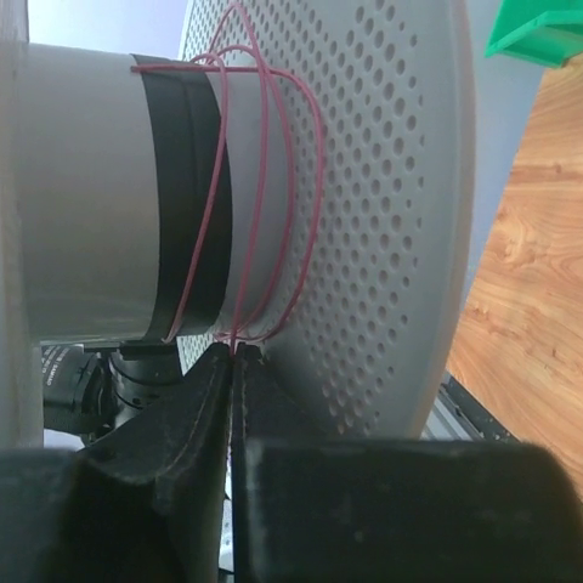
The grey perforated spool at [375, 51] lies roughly 8.8 centimeters from the fingertips.
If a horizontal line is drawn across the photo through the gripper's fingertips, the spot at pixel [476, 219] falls above it.
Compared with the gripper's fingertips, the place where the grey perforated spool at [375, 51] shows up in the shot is higher.
